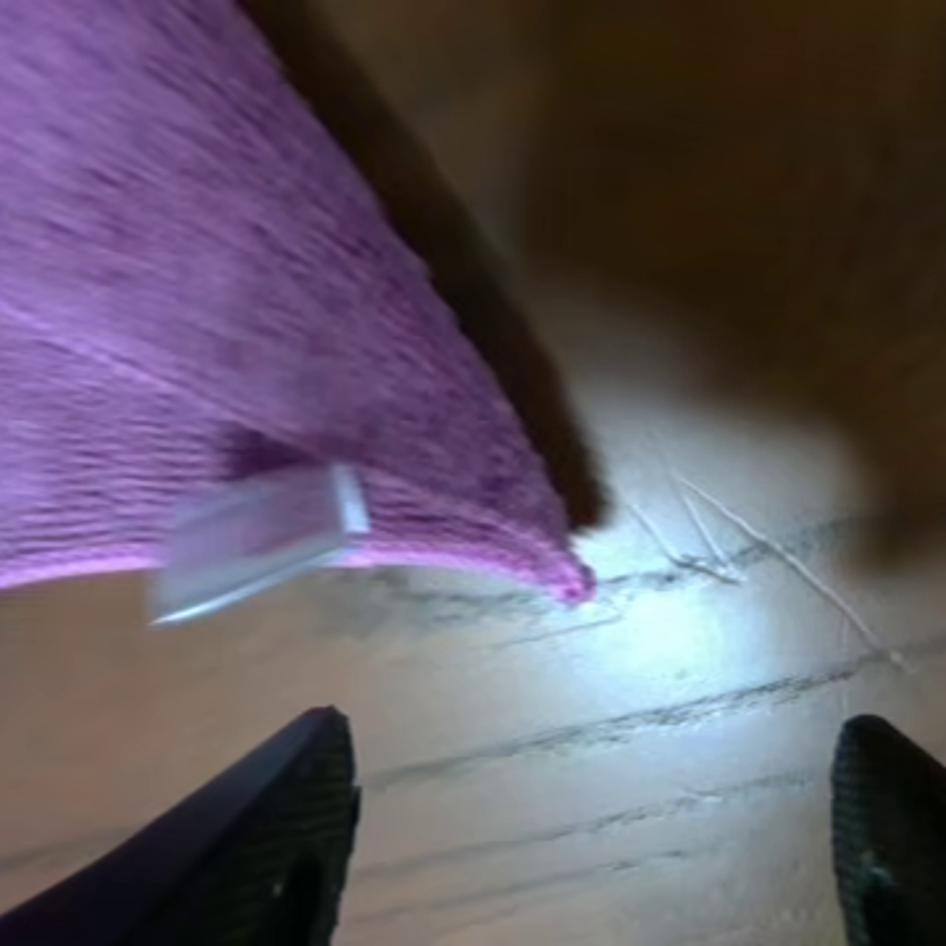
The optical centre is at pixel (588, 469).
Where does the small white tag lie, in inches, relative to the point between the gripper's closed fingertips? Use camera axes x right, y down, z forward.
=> -1.4, -1.1, 0.1
